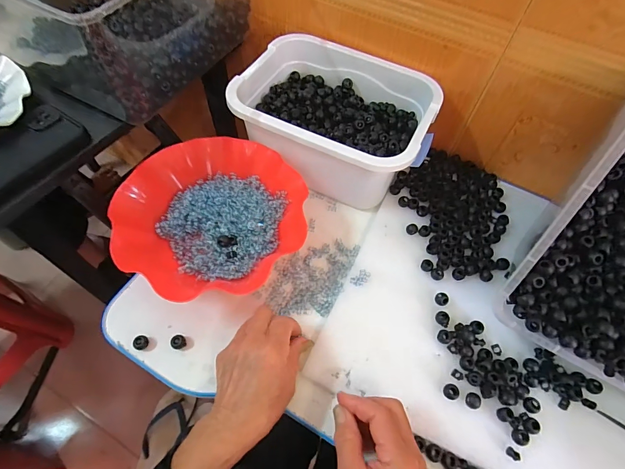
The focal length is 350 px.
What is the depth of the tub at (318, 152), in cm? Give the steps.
Edges: (231, 80), (425, 158)
Actual size ≈ 29.4 cm
Size in the image = √((425 − 231)² + (158 − 80)²) = 209 px
Distance from the camera = focal length × actual size ÷ size in the image = 350 × 29.4 ÷ 209 = 49.2 cm
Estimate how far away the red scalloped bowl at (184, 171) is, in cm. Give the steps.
Edges: (108, 216), (305, 217)
Actual size ≈ 25.2 cm
Size in the image = √((305 − 108)² + (217 − 216)²) = 197 px
Distance from the camera = focal length × actual size ÷ size in the image = 350 × 25.2 ÷ 197 = 44.8 cm
